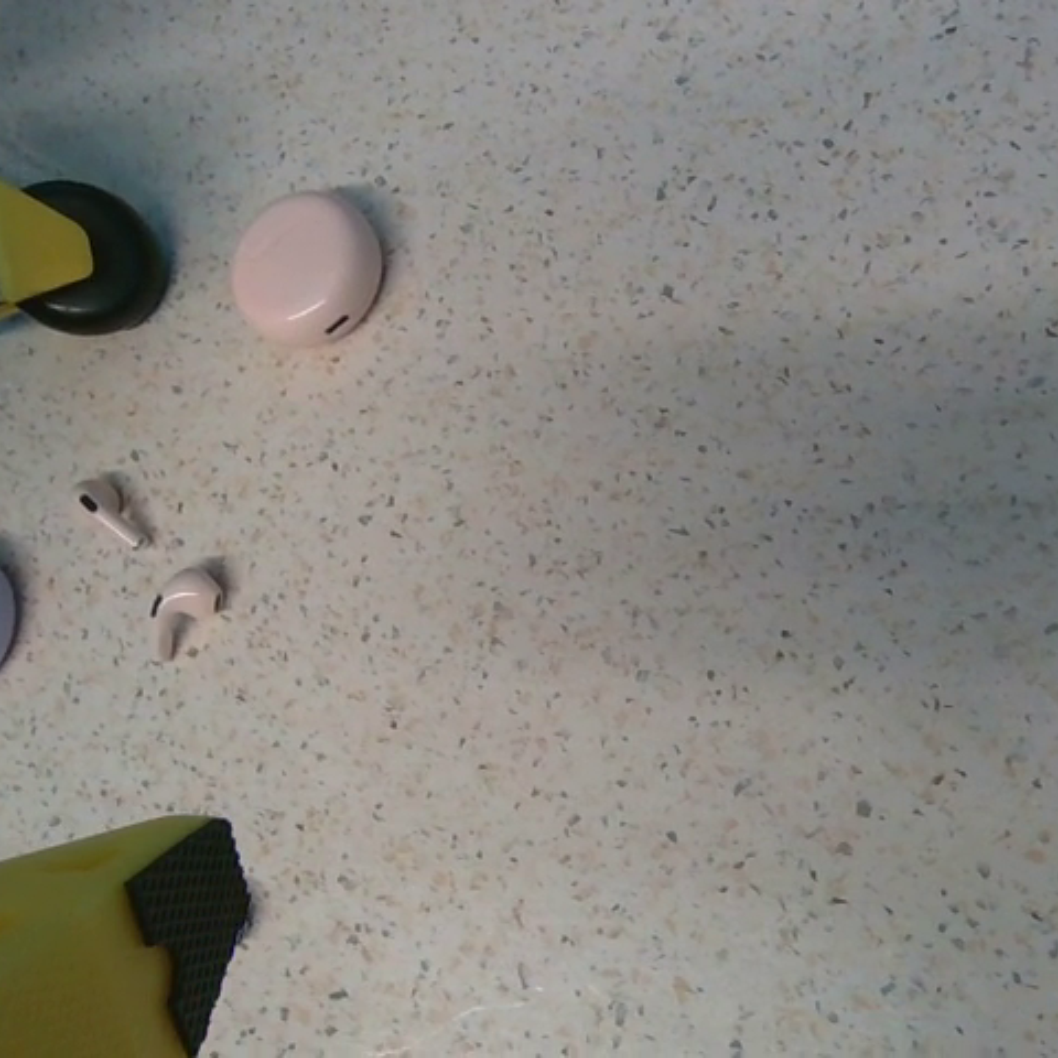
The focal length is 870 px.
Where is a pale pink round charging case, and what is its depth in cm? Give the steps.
Pixel: (305, 270)
Endpoints: (252, 325), (362, 216)
Apparent size = sqrt((362 - 252)^2 + (325 - 216)^2) = 155 px
Real size ≈ 4.7 cm
Distance = focal length * real size / apparent size = 870 * 4.7 / 155 = 26.4 cm
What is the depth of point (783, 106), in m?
0.241
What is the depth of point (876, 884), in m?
0.195
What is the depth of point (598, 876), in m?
0.214
